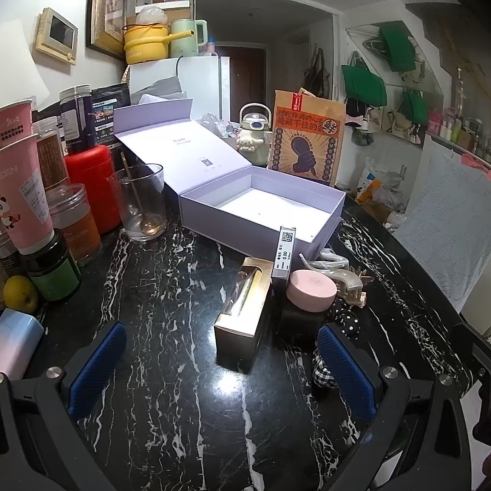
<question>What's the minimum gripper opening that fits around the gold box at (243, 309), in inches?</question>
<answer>About 1.5in.</answer>
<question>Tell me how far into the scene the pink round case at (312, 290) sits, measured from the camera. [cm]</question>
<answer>About 19.9cm.</answer>
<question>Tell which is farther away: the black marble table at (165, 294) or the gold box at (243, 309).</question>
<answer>The black marble table.</answer>
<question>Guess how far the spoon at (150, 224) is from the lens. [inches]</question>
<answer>About 13.8in.</answer>
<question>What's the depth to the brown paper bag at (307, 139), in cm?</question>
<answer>About 41.8cm.</answer>
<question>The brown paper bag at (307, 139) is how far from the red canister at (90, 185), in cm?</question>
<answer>About 42.4cm.</answer>
